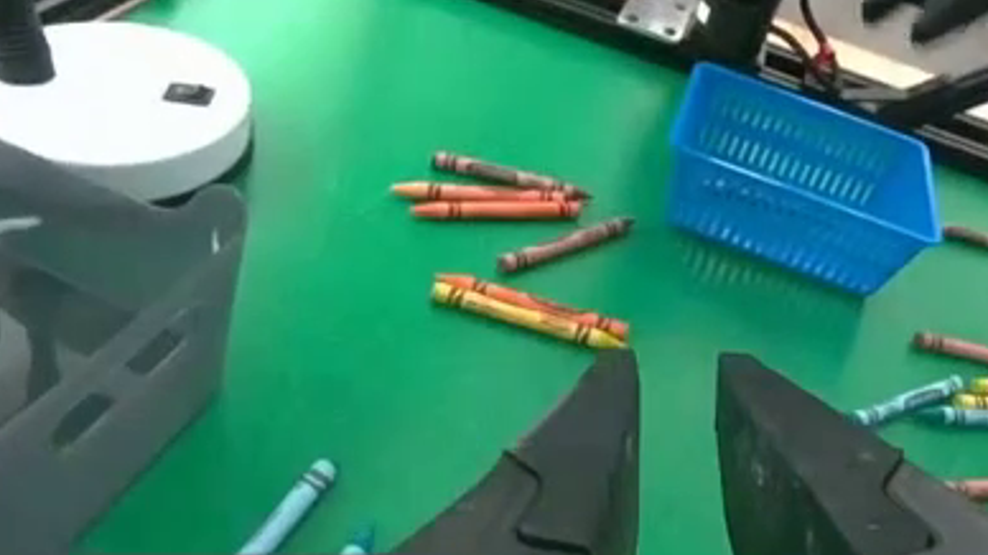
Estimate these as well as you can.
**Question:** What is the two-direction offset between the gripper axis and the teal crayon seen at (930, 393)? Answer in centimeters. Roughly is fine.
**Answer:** right: 15 centimeters / down: 16 centimeters

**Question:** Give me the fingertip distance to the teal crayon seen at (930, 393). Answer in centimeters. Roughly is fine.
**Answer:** 34 centimeters

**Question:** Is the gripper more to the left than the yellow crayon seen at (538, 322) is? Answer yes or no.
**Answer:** no

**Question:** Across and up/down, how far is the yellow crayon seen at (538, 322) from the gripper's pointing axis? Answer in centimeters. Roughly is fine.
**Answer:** left: 4 centimeters / down: 11 centimeters

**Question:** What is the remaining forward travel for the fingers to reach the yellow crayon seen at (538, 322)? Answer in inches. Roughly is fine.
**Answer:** 10 inches

